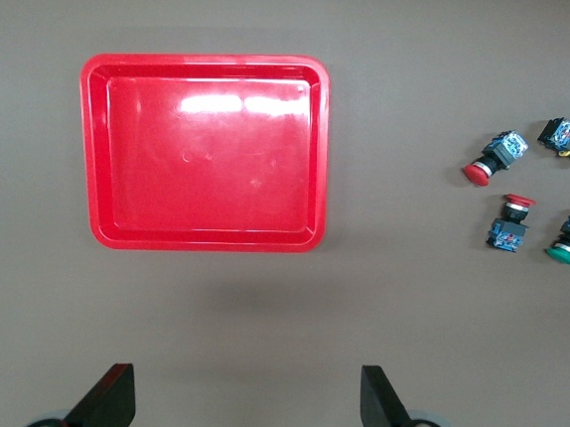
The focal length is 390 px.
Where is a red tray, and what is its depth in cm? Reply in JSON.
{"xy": [207, 146], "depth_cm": 54.8}
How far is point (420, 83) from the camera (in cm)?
53.0
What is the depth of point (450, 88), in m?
0.53
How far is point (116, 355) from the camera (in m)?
0.61
